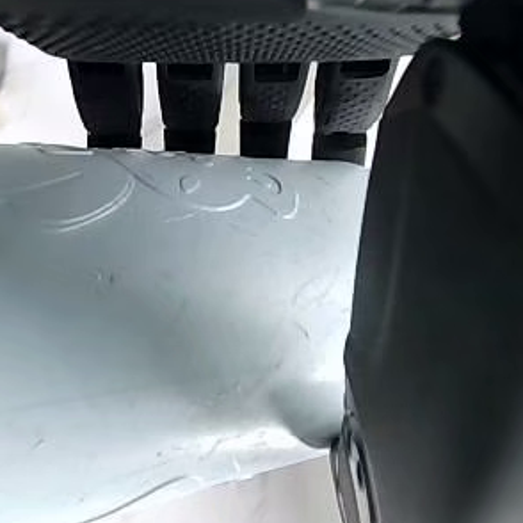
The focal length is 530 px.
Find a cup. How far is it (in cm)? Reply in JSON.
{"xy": [96, 342], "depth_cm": 8.1}
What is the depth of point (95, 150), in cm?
9.7
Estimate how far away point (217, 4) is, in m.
0.060
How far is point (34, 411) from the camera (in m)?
0.076
